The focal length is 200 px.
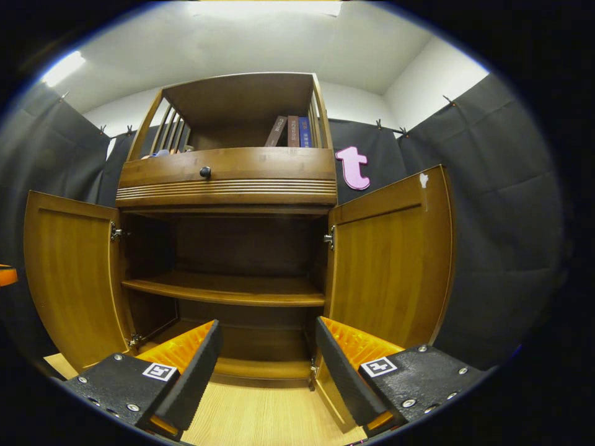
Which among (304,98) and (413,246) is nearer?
(413,246)

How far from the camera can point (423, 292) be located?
0.15 m

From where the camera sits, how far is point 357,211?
310mm

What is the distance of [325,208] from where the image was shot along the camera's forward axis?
0.41 metres

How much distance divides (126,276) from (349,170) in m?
1.15

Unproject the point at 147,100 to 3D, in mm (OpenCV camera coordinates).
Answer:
(-1676, -1715, 1377)

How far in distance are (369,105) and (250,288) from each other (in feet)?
8.80

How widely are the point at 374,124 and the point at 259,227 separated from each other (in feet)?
4.03

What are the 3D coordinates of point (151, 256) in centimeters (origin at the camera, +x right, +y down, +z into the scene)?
(-48.8, 13.0, 52.5)

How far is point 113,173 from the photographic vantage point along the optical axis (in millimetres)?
733

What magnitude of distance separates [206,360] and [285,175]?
1.251 feet

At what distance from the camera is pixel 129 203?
1.146 feet

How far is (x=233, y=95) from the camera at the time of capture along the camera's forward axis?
24.10 inches

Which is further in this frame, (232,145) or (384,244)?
(232,145)

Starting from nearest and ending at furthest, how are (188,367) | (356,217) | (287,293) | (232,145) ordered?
(188,367) < (356,217) < (287,293) < (232,145)

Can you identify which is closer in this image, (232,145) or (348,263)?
(348,263)

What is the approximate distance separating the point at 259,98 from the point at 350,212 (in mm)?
682

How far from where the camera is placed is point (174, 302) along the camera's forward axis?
68.2 cm

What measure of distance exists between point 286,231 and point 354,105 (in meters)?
2.20

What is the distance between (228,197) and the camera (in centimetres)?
37.7

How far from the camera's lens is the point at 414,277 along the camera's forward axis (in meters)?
0.17

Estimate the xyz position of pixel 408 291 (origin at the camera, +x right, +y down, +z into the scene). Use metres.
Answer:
(0.123, 0.081, 0.178)

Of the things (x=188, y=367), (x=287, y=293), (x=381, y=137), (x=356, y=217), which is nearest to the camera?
(x=188, y=367)
